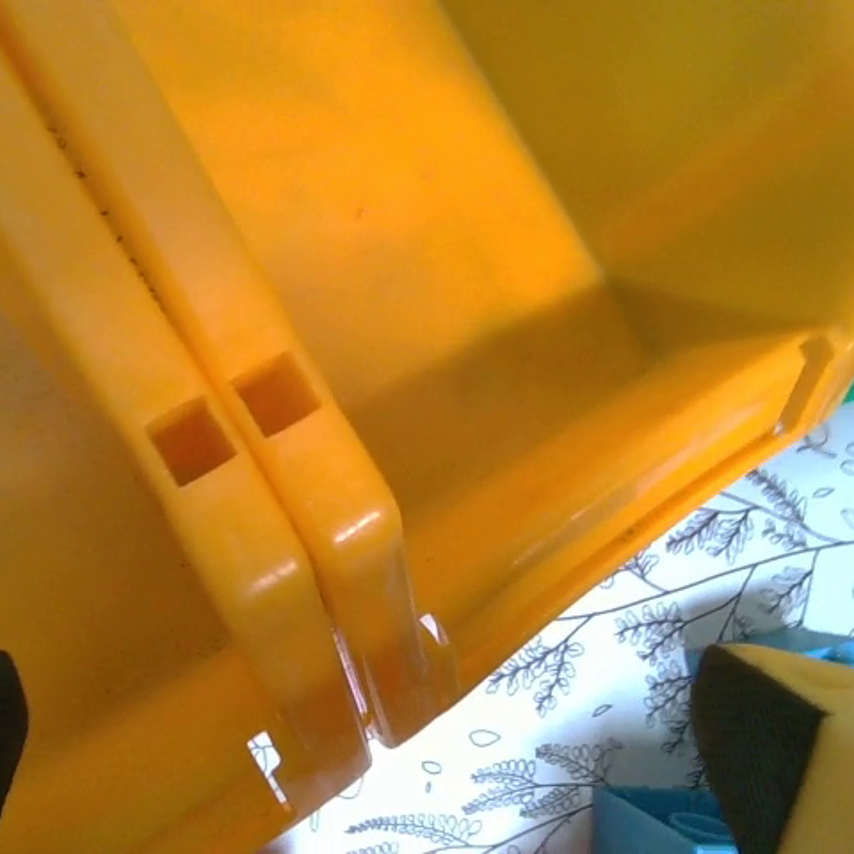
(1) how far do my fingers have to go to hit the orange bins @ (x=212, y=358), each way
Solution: 1.5 centimetres left, then 4.8 centimetres up, then 0.4 centimetres back
